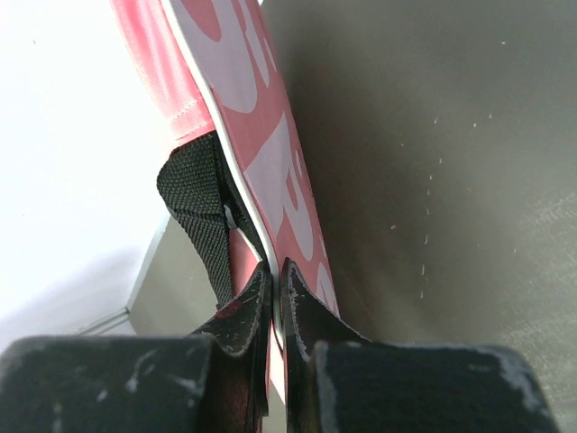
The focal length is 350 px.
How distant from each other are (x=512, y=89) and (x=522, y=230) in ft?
0.291

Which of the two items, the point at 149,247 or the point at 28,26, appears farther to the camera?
the point at 149,247

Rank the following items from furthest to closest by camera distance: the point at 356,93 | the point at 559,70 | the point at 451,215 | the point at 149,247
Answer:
1. the point at 149,247
2. the point at 356,93
3. the point at 451,215
4. the point at 559,70

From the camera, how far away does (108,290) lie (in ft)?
2.520

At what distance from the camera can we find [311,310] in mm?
90

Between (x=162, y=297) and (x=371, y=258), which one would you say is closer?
(x=371, y=258)

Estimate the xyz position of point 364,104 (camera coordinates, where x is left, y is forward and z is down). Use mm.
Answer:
(-60, 277, -91)

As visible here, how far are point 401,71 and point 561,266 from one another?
0.165 m

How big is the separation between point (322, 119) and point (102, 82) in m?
0.212

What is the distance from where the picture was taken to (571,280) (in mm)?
218

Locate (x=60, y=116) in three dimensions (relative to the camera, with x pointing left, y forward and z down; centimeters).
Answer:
(22.0, 33.7, -9.9)

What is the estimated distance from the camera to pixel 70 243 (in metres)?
0.526

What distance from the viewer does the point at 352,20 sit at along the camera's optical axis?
0.862 feet

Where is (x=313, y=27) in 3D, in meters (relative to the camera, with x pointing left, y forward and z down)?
(-0.020, 0.287, -0.157)

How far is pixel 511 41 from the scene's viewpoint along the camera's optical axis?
202 millimetres

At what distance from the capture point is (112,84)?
1.115 feet

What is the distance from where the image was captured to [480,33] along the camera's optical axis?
211mm

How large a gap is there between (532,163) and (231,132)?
19.0 cm

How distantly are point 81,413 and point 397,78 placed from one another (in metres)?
0.270

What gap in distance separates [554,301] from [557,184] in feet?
0.256

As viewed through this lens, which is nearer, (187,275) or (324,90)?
(324,90)

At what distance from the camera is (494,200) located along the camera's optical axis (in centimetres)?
23.4

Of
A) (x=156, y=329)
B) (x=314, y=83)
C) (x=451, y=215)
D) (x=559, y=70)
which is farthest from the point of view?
(x=156, y=329)
